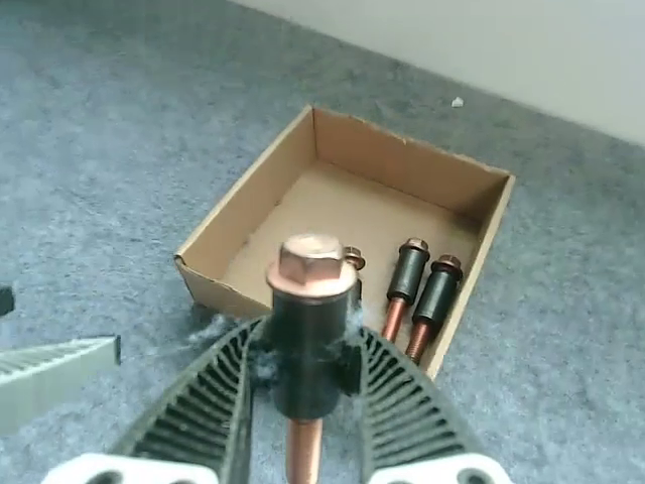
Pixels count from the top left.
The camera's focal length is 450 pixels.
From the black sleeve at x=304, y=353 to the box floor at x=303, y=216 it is twenty-three centimetres.
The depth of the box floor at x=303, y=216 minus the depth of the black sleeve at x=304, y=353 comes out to twenty-two centimetres.
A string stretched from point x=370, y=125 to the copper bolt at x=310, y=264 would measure twenty-three centimetres.
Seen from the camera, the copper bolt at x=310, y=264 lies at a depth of ten centimetres.
